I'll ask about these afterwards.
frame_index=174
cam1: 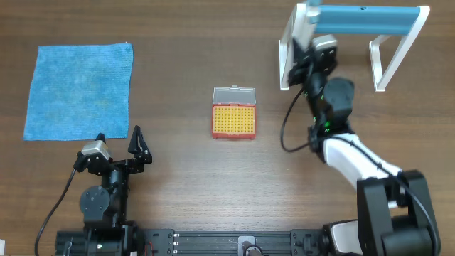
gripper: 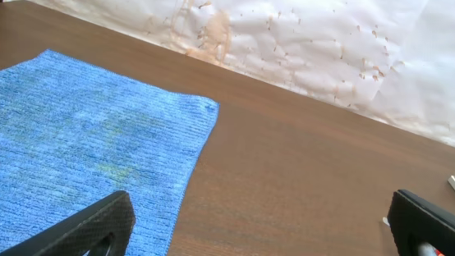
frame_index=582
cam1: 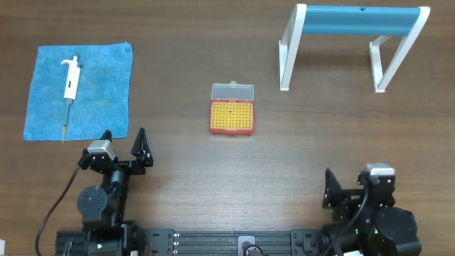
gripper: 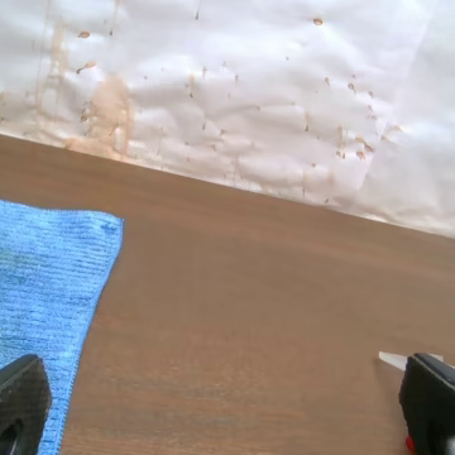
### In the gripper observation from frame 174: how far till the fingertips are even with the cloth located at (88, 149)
16.2 centimetres.

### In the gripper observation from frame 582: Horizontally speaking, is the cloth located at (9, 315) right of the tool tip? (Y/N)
N.

